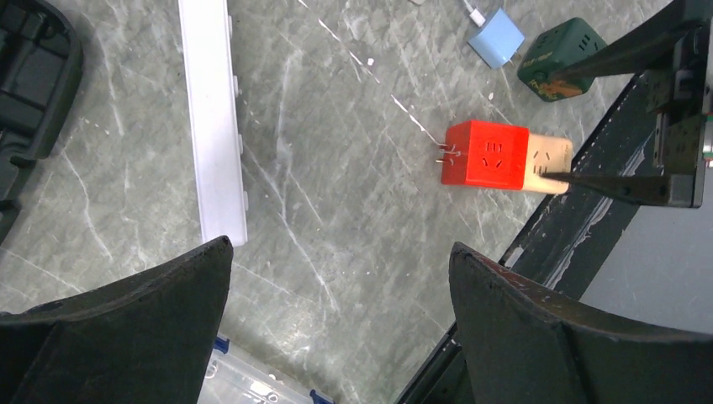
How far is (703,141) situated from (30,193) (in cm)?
48.0

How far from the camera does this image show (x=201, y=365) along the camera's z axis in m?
0.119

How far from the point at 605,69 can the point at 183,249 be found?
15.63 inches

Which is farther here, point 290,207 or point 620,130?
point 620,130

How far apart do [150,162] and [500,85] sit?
362 millimetres

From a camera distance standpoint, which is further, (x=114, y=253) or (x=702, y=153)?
(x=114, y=253)

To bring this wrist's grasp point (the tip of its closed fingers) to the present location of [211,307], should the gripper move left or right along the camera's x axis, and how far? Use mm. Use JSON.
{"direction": "left", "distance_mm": 44}

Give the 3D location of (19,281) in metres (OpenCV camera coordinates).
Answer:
(-0.263, 0.061, 0.282)

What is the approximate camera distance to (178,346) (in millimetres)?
103

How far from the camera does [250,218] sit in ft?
1.087

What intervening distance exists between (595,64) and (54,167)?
0.449m

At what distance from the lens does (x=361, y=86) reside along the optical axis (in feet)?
1.164

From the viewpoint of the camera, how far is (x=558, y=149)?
0.354m

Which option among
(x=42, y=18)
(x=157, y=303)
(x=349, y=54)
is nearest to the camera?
(x=157, y=303)

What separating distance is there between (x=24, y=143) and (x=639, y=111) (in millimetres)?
645

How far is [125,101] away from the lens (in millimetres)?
296

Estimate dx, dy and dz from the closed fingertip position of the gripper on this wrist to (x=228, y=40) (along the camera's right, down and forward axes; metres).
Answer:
(-0.080, -0.129, 0.096)

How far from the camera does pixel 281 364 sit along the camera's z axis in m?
0.348

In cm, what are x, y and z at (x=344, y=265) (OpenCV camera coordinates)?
(-1.1, 6.1, 36.1)

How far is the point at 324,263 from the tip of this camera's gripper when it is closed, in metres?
0.211

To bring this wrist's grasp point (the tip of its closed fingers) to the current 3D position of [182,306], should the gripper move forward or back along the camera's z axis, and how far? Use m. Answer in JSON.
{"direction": "back", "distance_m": 0.044}

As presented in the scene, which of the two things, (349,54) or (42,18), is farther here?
(349,54)

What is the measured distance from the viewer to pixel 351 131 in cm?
35.5

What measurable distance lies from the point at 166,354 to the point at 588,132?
501mm

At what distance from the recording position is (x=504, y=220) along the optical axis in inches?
16.31

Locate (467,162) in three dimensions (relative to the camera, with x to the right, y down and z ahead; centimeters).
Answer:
(10.1, -3.8, 32.7)

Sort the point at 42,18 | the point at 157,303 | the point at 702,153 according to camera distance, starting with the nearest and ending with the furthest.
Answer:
the point at 157,303 < the point at 702,153 < the point at 42,18
